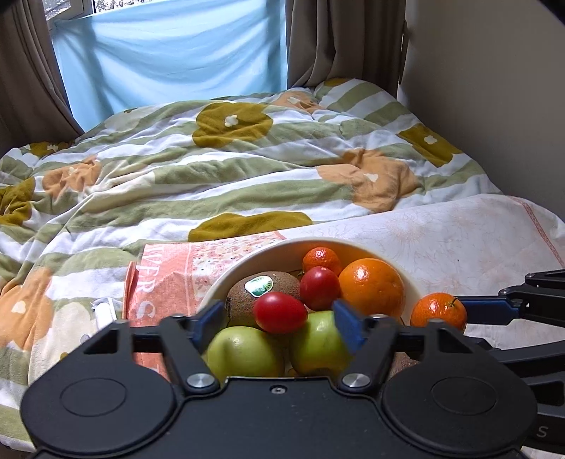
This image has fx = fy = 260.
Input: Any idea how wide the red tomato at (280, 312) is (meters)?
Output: 0.036 m.
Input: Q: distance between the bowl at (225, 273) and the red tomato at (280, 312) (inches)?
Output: 2.9 in.
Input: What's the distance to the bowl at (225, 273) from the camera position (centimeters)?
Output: 21.8 cm.
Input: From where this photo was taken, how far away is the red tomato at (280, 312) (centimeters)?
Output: 16.4 cm.
